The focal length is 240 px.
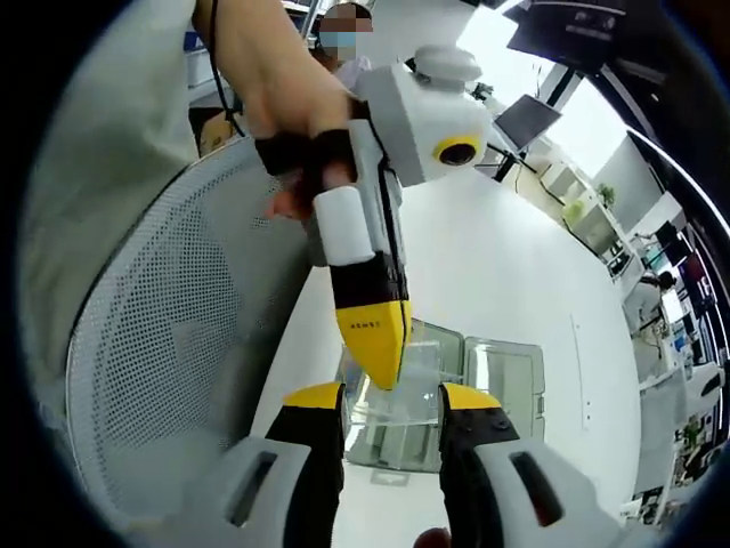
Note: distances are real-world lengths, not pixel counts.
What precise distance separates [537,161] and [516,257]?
4556 millimetres

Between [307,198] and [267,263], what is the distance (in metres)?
0.168

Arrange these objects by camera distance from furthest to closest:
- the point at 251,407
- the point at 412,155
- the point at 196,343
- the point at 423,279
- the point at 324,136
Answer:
the point at 423,279, the point at 251,407, the point at 196,343, the point at 412,155, the point at 324,136

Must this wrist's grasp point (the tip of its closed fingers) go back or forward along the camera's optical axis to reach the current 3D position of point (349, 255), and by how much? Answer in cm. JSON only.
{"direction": "back", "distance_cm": 3.3}

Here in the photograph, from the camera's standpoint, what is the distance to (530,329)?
382 millimetres

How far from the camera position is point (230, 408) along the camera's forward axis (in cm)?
18.9

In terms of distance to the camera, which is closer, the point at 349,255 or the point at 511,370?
the point at 349,255

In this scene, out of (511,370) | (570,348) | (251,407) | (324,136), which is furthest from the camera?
(570,348)

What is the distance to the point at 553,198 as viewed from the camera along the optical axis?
3525 mm

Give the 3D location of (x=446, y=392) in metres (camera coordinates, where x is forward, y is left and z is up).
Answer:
(0.099, -0.029, -0.052)

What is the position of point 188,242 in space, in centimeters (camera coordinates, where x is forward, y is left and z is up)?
(15.5, 16.6, 3.1)

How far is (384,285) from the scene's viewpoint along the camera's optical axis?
0.322 ft

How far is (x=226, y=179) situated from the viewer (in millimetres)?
178

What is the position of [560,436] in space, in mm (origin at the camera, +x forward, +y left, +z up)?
(271, -320, -286)

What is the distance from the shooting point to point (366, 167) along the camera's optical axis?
94mm

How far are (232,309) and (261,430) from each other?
0.128 m

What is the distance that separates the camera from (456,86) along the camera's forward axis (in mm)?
92

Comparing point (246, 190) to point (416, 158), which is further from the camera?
point (246, 190)

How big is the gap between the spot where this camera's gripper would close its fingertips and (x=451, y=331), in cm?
15.4

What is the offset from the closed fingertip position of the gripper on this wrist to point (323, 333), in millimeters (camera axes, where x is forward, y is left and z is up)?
(136, 79, -8)

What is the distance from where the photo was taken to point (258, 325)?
9.74 inches

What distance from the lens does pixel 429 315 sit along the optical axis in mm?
325

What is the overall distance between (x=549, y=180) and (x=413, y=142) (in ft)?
15.875

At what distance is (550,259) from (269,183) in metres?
0.687

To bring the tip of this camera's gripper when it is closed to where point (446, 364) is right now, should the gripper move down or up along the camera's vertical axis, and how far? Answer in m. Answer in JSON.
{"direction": "down", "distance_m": 0.047}

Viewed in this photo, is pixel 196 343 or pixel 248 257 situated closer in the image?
pixel 196 343

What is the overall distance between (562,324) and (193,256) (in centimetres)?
64.6
